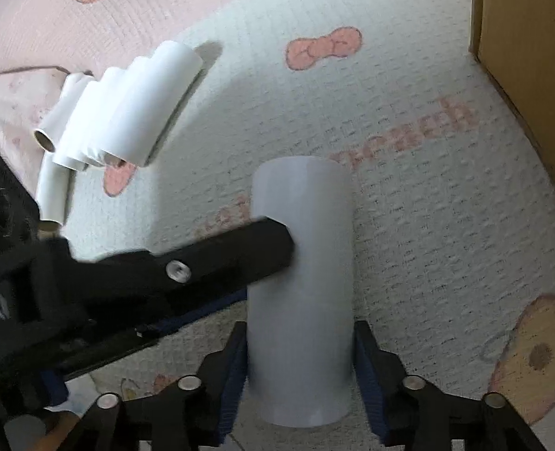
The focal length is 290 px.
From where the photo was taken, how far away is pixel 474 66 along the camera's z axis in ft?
0.356

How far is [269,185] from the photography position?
102mm

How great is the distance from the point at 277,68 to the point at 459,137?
11.3 cm

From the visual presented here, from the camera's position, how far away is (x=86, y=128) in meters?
0.210

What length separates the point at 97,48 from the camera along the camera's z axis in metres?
0.277

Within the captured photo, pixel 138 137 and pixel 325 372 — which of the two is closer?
pixel 325 372

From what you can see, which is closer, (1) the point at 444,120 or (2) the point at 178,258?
(2) the point at 178,258

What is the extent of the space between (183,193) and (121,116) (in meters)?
0.083

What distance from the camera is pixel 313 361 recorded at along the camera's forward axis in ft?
0.294

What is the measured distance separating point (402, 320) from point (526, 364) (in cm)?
6.3

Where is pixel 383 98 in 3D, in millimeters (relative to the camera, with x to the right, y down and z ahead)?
(52, -66, 127)

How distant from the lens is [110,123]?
172mm

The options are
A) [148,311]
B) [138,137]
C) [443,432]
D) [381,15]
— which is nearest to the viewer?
[443,432]

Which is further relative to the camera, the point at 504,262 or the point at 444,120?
the point at 444,120

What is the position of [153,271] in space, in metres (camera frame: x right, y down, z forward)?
(-0.034, 0.012, 0.072)

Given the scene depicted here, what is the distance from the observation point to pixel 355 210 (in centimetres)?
12.0

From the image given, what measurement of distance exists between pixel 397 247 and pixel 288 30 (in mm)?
162

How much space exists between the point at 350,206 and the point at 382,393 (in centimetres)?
6.7

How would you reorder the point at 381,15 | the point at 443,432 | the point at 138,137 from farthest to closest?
1. the point at 138,137
2. the point at 381,15
3. the point at 443,432

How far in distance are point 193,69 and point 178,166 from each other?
0.080 metres

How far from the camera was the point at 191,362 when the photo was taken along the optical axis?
0.446ft

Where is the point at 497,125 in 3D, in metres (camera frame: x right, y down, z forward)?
(0.103, -0.051, 0.100)

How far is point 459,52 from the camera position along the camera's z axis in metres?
0.114
